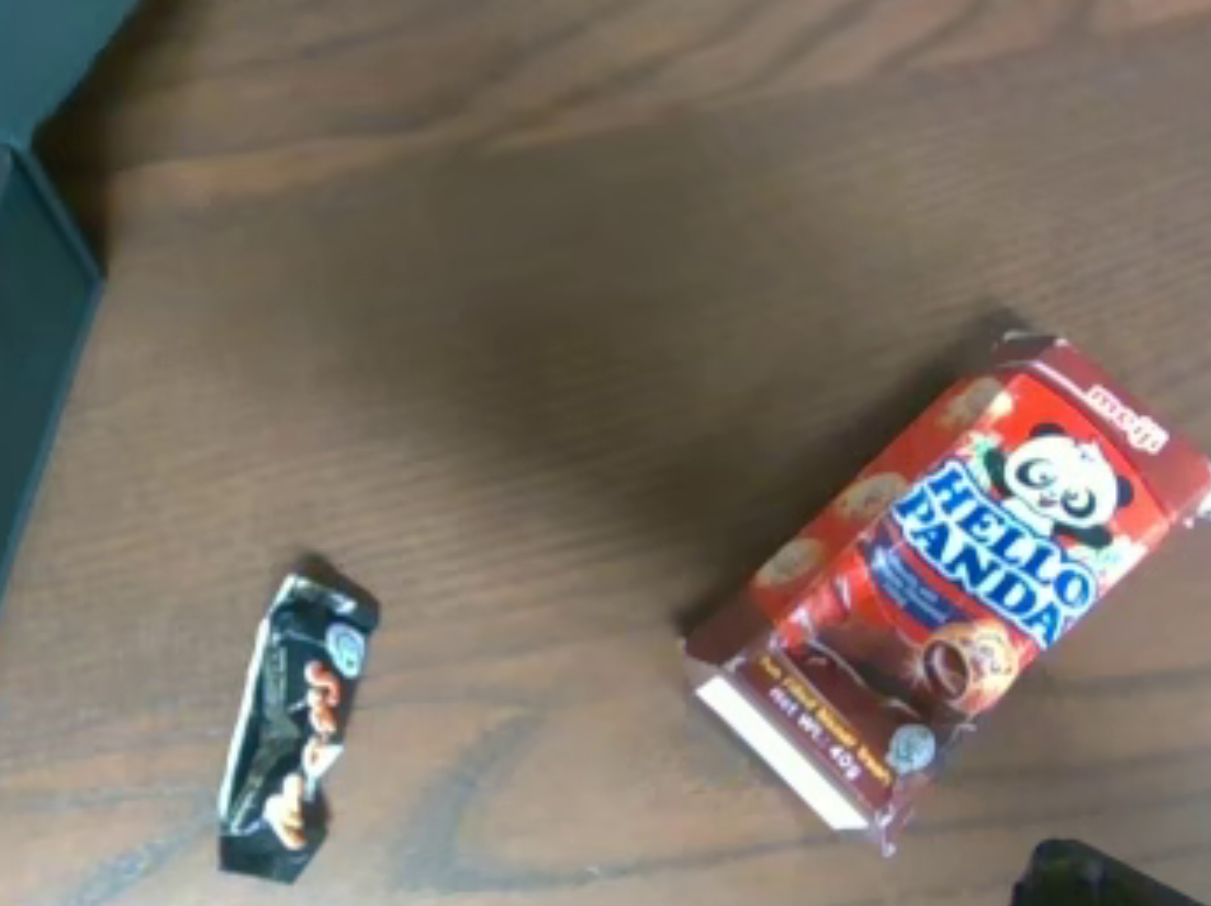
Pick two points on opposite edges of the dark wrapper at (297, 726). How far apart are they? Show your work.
True size ≈ 3.1 cm
Opposite edges: (242, 713), (344, 738)
Size in pixels = √((344 − 242)² + (738 − 713)²) = 105 px
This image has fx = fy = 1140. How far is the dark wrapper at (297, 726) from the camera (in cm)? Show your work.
Distance from the camera = focal length × true size ÷ size in pixels = 1140 × 3.1 ÷ 105 = 33.7 cm
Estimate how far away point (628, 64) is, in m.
0.38
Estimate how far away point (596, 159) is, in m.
0.38
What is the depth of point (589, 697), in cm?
33.7
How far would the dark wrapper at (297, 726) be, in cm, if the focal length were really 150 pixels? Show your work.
Distance from the camera = focal length × true size ÷ size in pixels = 150 × 3.1 ÷ 105 = 4.4 cm
